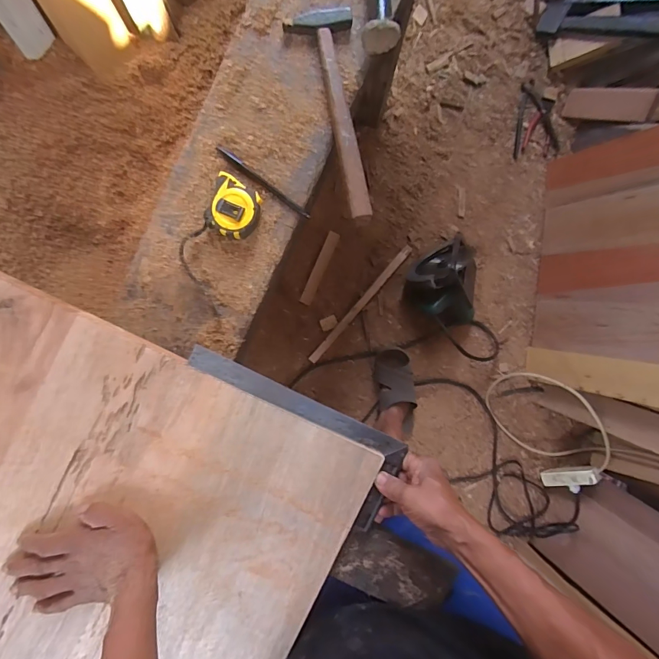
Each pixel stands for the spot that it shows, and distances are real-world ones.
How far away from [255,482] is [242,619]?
17.5 cm

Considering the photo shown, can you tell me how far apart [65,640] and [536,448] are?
124.2 centimetres

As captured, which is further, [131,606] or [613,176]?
[613,176]

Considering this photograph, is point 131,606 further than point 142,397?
No

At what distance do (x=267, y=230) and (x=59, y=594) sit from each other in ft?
1.64

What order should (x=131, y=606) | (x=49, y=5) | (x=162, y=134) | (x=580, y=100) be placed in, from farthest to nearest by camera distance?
(x=580, y=100) > (x=162, y=134) > (x=49, y=5) > (x=131, y=606)

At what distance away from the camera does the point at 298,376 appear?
117.4cm

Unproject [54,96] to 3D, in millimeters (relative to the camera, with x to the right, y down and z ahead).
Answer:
(-554, -469, 810)

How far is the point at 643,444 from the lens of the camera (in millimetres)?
1016

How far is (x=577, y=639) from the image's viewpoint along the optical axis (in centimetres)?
36.4

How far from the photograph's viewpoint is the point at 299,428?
0.51 m

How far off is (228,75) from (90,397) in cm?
45.0

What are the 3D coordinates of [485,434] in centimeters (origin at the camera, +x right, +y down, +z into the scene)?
(47.3, 31.8, 121.8)

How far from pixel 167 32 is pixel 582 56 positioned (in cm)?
103.7

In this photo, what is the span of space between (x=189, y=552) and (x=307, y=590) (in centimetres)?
15.7

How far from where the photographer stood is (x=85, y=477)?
19.14 inches

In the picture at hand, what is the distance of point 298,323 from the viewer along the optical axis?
1.14m

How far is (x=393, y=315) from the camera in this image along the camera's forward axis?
46.90 inches

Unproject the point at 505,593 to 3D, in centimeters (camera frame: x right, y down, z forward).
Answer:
(18.1, 27.2, 41.3)

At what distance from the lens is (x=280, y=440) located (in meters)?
0.50

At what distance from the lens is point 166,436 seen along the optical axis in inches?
19.44

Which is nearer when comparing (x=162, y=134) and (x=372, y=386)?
(x=162, y=134)

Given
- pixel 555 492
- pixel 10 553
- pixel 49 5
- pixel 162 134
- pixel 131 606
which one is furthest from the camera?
pixel 555 492
